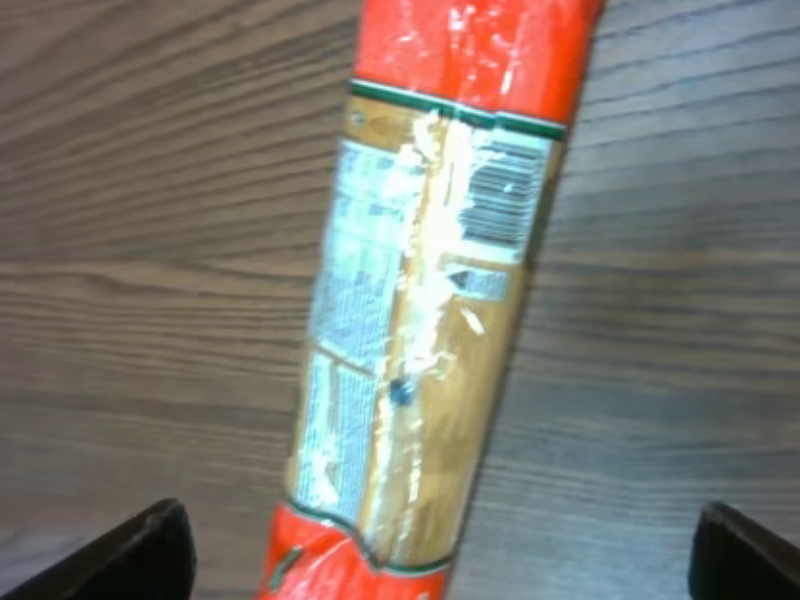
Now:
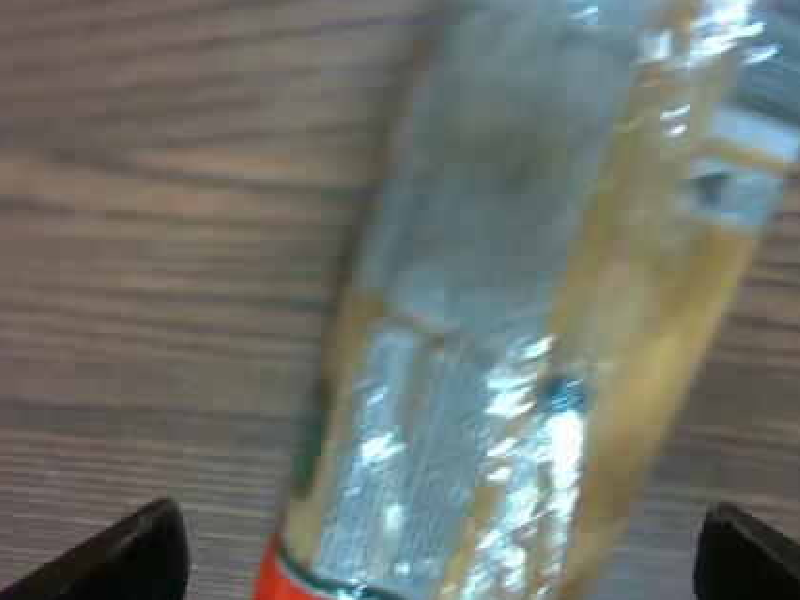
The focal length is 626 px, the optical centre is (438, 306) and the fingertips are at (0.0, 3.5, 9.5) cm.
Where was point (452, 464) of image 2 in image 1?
[358, 431]
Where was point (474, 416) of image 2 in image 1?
[361, 402]
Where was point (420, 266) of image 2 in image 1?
[327, 321]
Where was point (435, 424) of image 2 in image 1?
[346, 408]
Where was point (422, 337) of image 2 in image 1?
[332, 359]
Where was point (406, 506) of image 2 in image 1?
[341, 459]
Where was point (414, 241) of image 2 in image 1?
[325, 309]
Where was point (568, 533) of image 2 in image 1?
[417, 473]
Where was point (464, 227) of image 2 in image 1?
[343, 301]
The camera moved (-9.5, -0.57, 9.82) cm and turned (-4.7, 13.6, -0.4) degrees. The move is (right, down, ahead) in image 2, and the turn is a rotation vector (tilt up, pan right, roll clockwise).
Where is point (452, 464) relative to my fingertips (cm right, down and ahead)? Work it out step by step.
In image 1: (358, 431)
Lens distortion: small
Corrected for the turn = (358, 431) rotated by (4.7, -13.6, 0.4) degrees = (201, 383)
Parallax in x = 201 - 452 = -251 px
Pixels from centre = 201 - 438 = -237 px
Depth = (focal length × move right - pixels from centre × move ahead) / parallax = (626 × (-9.5) - (-237) × 9.82) / (-251) = (-5947 - (-2327.34)) / (-251) = -3619.66 / (-251) = 14.4 cm
Right of the camera = (x - centre x) × depth / focal length = (452 - 438) × 14.4 / 626 = 0.3 cm
Down from the camera = (y - centre y) × depth / focal length = (464 - 306) × 14.4 / 626 = 3.6 cm
Offset = (right, down, depth) - fingertips = (0.3, 3.6, 14.4) - (0.0, 3.5, 9.5) = (0.3, 0.1, 4.9) cm
Between the fingers? no
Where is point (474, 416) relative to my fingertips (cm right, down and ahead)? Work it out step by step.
In image 1: (361, 402)
Lens distortion: small
Corrected for the turn = (361, 402) rotated by (4.7, -13.6, 0.4) degrees = (203, 353)
Parallax in x = 203 - 474 = -271 px
Pixels from centre = 203 - 438 = -235 px
Depth = (focal length × move right - pixels from centre × move ahead) / parallax = (626 × (-9.5) - (-235) × 9.82) / (-271) = (-5947 - (-2307.7)) / (-271) = -3639.3 / (-271) = 13.4 cm
Right of the camera = (x - centre x) × depth / focal length = (474 - 438) × 13.4 / 626 = 0.8 cm
Down from the camera = (y - centre y) × depth / focal length = (416 - 306) × 13.4 / 626 = 2.4 cm
Offset = (right, down, depth) - fingertips = (0.8, 2.4, 13.4) - (0.0, 3.5, 9.5) = (0.8, -1.1, 3.9) cm
Between the fingers? no
